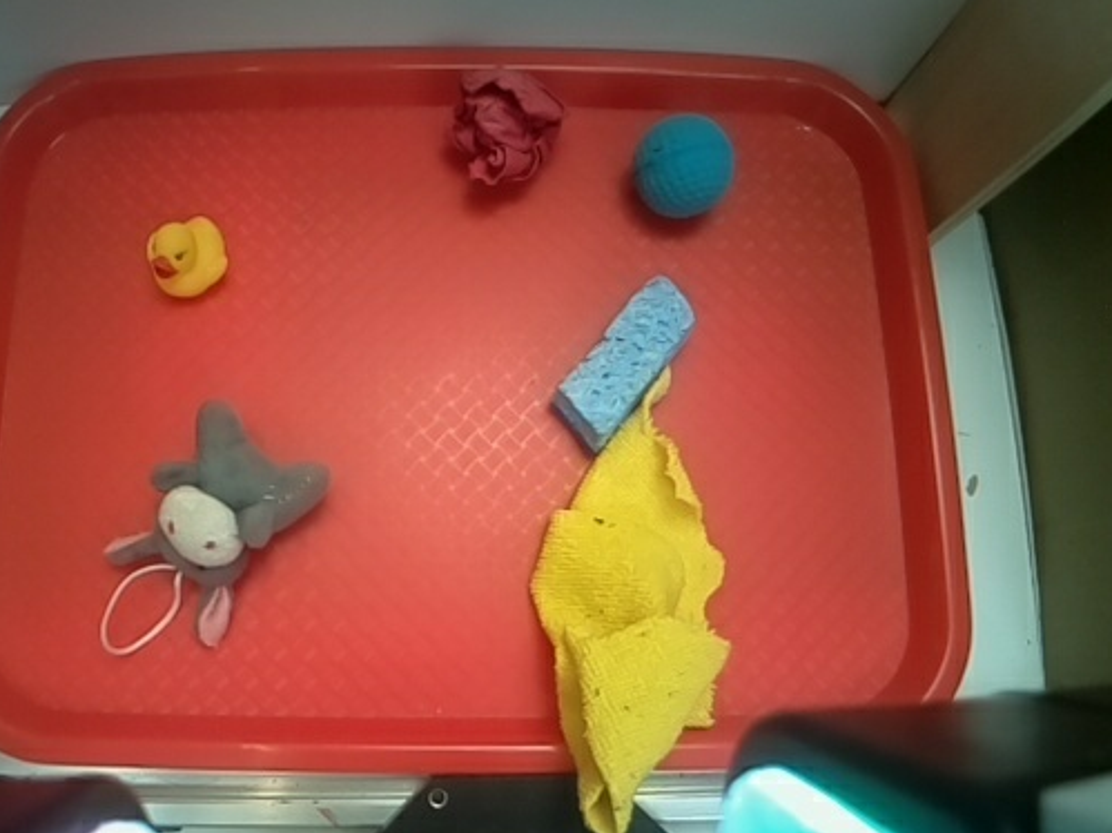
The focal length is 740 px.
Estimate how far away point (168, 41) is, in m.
0.30
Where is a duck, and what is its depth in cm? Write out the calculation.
Position in the image: (183, 250)
Edge pixels: (179, 222), (196, 294)
Span in pixels = √((196 - 179)² + (294 - 222)²) = 74 px
Actual span ≈ 2.8 cm
Distance = focal length · actual span / span in pixels = 740 · 2.8 / 74 = 28.0 cm
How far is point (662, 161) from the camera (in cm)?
29.1
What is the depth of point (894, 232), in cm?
31.4
